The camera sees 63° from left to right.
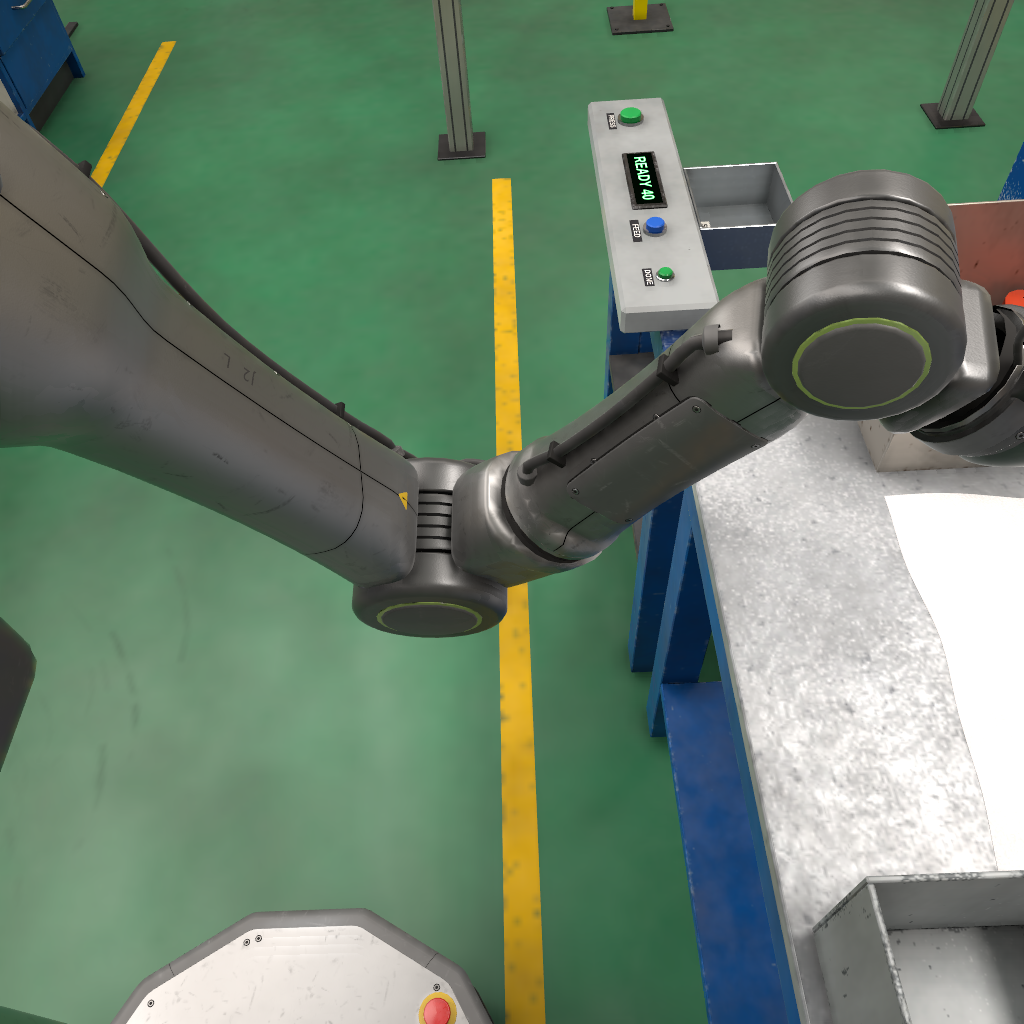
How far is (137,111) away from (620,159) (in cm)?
261.4

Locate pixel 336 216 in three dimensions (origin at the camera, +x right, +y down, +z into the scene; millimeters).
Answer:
(-546, -920, 2585)

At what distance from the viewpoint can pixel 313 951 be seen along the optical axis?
3.544ft

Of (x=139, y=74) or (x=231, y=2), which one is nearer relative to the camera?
(x=139, y=74)

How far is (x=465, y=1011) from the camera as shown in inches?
40.60

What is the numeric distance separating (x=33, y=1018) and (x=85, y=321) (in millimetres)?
614

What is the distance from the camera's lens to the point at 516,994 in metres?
1.264

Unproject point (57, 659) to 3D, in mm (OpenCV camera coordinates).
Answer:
(-912, 296, 1667)

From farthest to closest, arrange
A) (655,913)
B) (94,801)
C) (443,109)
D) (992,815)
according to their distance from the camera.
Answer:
(443,109) > (94,801) > (655,913) > (992,815)

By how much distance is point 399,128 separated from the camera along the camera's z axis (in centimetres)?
289.9

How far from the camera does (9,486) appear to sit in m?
1.961

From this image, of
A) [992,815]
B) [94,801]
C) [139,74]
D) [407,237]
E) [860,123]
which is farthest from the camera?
[139,74]

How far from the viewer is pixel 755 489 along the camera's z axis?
0.848 meters

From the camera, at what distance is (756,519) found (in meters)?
0.825

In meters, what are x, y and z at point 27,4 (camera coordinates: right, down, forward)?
(-1.638, -1.716, 2.809)

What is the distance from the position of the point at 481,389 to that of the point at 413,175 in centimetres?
103.9

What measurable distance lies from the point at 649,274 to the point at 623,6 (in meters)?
2.952

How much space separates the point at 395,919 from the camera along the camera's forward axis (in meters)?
1.338

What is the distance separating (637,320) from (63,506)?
4.942 feet

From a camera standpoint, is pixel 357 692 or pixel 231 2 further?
pixel 231 2

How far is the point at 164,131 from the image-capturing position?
2976 millimetres

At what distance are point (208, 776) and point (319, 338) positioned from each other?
119.4 cm

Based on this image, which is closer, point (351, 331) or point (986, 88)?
point (351, 331)
